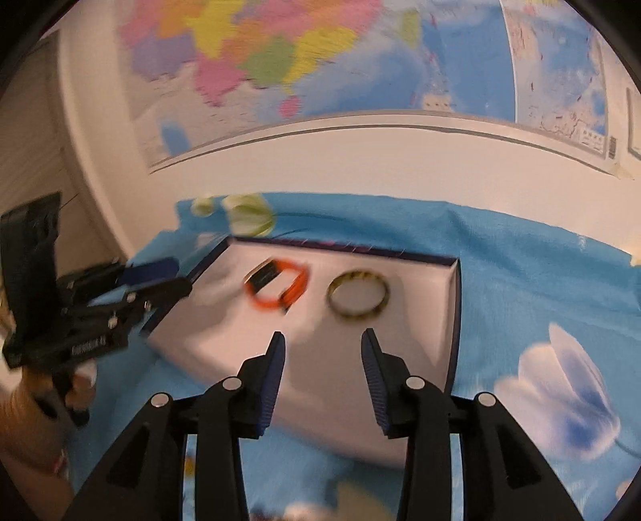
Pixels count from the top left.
distance from pixel (402, 374) to pixel (450, 345)?
A) 2.1 in
B) 0.5 in
C) 4.3 in
D) 1.0 in
Answer: C
distance from pixel (465, 313) to pixel (375, 94)?
A) 9.8 in
B) 18.8 in
Answer: A
distance from pixel (219, 153) to pixel (305, 292)?
A) 7.5 in
B) 2.8 in
C) 12.3 in
D) 4.5 in
Answer: C
what is distance of pixel (375, 94) to the camera
A) 8.5 in
B) 5.6 in
C) 3.7 in
D) 2.5 in
Answer: A
Find the distance between pixel (219, 153) and the camera.
A) 26.6 in
B) 8.2 in
C) 47.9 in
D) 14.7 in
Answer: D
does pixel (399, 213) sit further than 30 in away from the lens
A) No
B) Yes
Answer: A
Say whether pixel (450, 345) is located less than 10 in from the camera that shot this.
A) Yes
B) No
Answer: A
